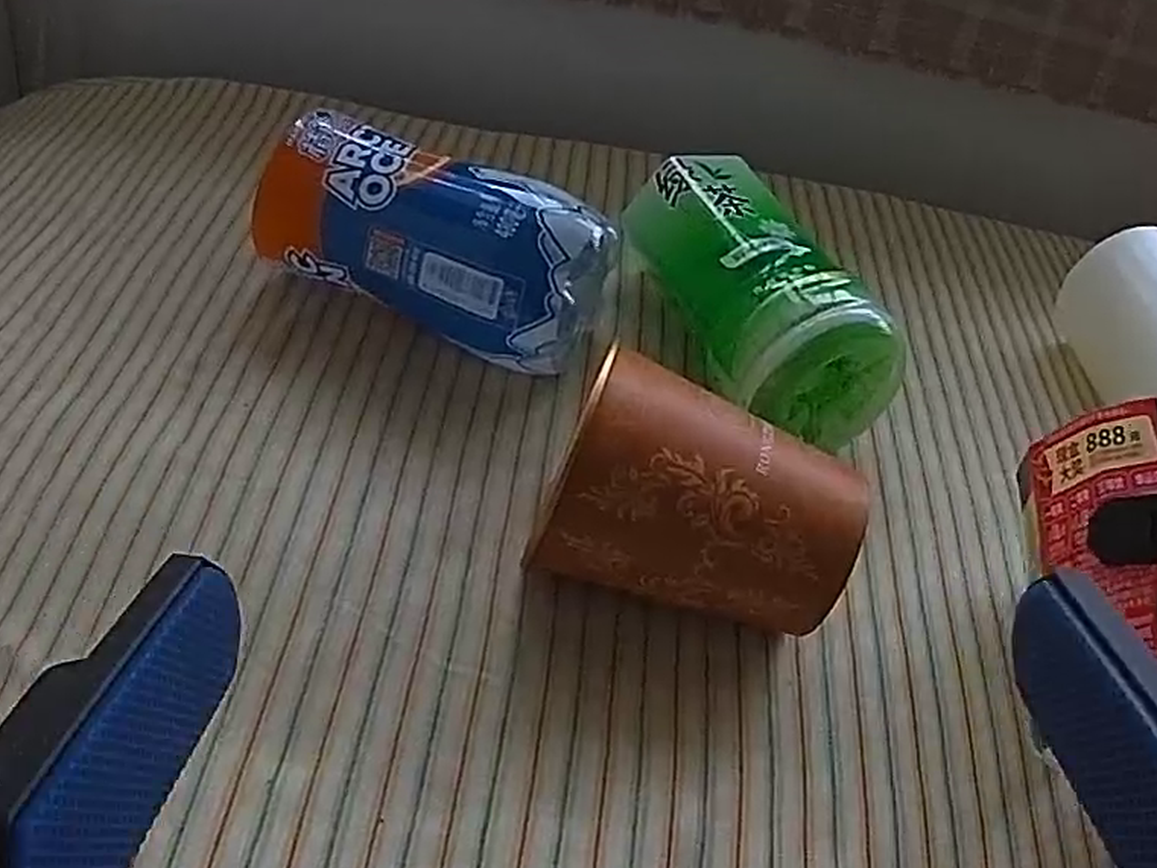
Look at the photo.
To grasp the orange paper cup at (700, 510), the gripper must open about 2.3 in.
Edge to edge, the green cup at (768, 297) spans 2.3 in.
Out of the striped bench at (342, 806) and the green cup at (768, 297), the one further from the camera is the green cup.
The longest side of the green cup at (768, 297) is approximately 5.0 in.
